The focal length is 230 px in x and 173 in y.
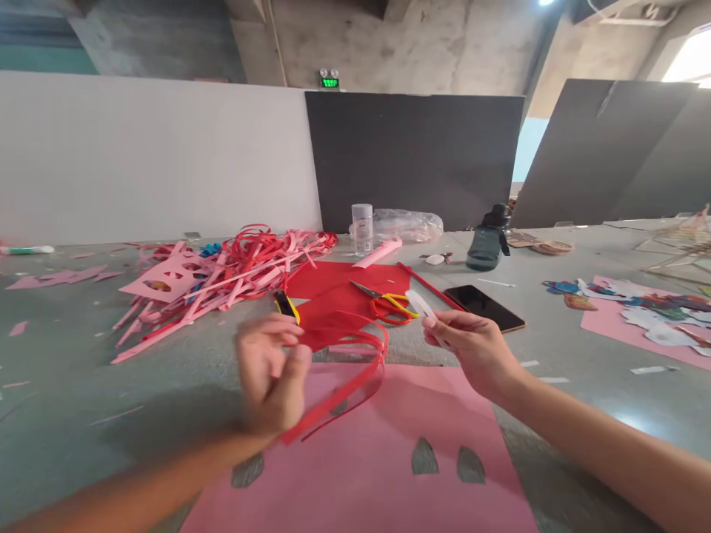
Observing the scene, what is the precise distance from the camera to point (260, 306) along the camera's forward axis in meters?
0.519

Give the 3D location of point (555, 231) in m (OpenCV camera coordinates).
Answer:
(0.861, -0.202, 0.913)

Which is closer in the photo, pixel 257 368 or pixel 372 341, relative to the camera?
pixel 257 368

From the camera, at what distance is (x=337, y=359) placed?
0.370 meters

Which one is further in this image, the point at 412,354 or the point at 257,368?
the point at 412,354

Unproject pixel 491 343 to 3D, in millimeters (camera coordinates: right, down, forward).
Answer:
(154, 115, 248)

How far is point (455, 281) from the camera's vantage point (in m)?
0.564

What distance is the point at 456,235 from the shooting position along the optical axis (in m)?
0.905

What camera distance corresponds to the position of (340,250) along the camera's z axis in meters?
0.798

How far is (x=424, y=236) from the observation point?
2.632 ft

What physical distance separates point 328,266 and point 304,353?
43.9 centimetres

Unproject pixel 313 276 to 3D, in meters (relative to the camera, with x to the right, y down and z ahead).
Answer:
(-0.103, 0.034, 0.607)

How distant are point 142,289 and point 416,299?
0.604m

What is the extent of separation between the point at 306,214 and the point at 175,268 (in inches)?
19.28

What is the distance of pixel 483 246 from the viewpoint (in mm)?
559

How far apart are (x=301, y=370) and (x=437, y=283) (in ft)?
1.398

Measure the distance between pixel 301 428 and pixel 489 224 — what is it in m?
0.604

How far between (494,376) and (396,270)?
42.6 centimetres

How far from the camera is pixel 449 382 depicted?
12.20 inches

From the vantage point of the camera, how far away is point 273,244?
2.109 feet
